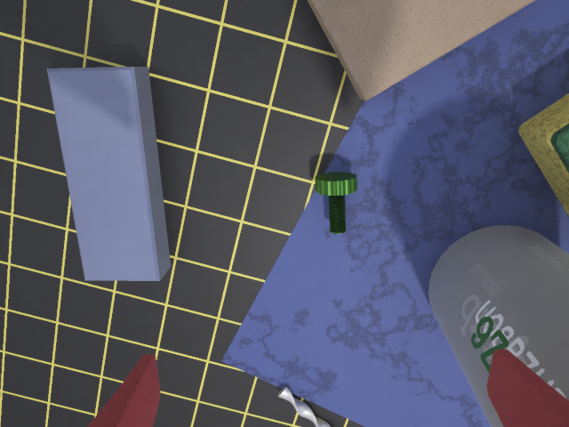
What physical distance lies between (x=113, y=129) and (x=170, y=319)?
0.11 m

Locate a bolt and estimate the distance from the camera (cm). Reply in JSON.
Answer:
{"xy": [336, 191], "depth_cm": 19.1}

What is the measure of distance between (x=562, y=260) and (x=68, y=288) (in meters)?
0.24

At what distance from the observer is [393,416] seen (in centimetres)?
25.0

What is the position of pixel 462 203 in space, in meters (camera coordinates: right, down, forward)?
(0.086, -0.005, 0.209)

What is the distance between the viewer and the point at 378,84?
17.1 cm

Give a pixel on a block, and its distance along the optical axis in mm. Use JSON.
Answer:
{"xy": [112, 171], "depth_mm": 194}

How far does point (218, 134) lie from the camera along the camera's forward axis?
0.21 m

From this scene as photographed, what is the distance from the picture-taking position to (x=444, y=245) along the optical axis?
0.22 meters

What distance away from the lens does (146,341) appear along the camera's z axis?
0.24 meters

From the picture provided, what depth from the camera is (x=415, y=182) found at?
0.21 m

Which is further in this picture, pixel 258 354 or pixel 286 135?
pixel 258 354

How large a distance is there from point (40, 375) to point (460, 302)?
0.24 metres

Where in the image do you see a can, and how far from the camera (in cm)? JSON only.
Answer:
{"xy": [504, 305], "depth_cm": 15.5}

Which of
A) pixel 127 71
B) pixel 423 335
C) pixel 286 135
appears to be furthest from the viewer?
pixel 423 335

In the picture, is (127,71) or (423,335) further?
(423,335)

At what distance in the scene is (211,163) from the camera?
0.21 metres

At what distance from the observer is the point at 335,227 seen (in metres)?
0.20

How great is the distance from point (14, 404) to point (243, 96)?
0.765ft

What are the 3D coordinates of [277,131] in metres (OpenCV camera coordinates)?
(-0.003, -0.039, 0.204)
